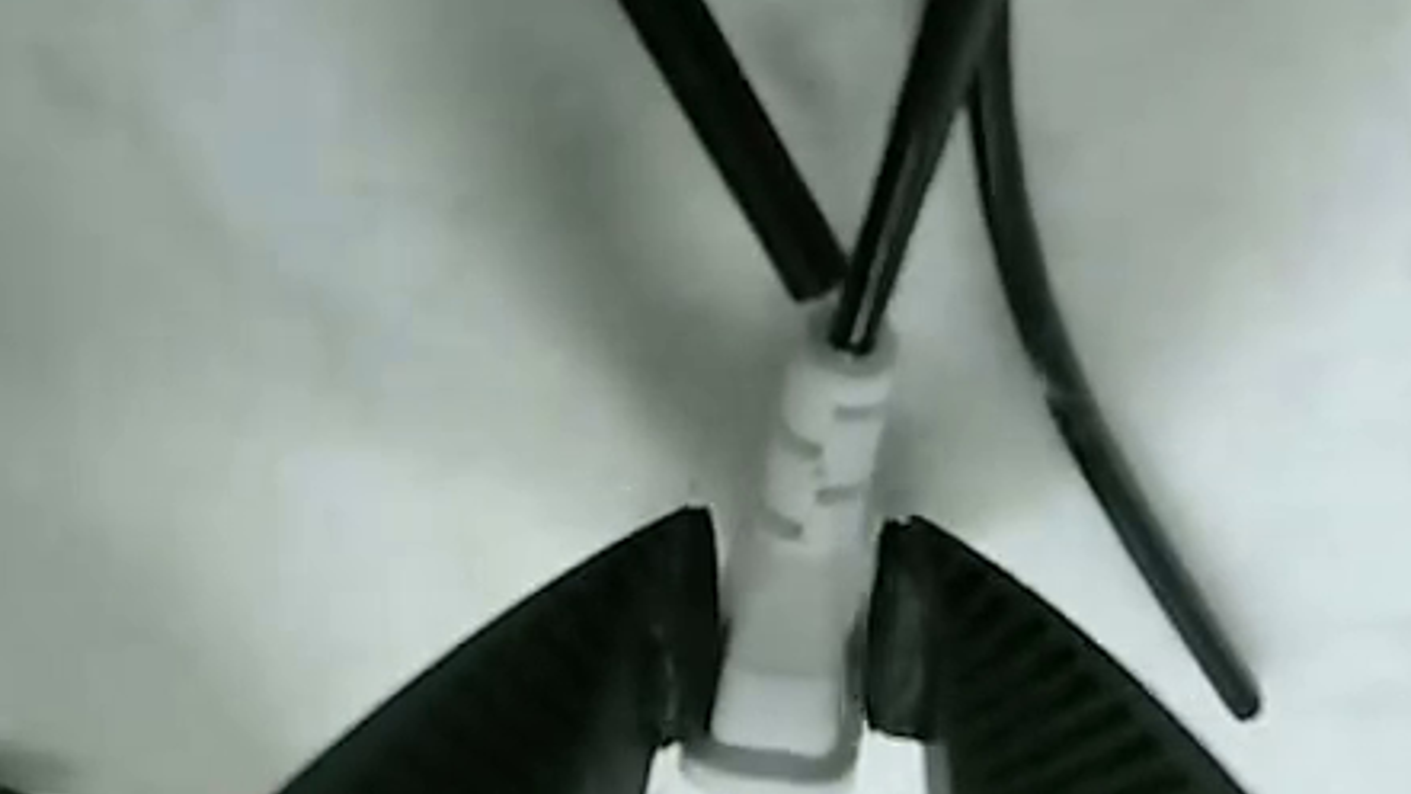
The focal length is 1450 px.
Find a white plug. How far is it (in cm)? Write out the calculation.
Position in the image: (779, 753)
Endpoints: (726, 571), (863, 603)
Size in the image = √((863 − 726)² + (603 − 571)²) = 141 px
Real size ≈ 1.2 cm
Depth = focal length × real size / size in the image = 1450 × 1.2 / 141 = 12.3 cm
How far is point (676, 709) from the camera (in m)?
0.12
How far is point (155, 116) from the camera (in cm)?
12.0
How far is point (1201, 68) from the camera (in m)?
0.10
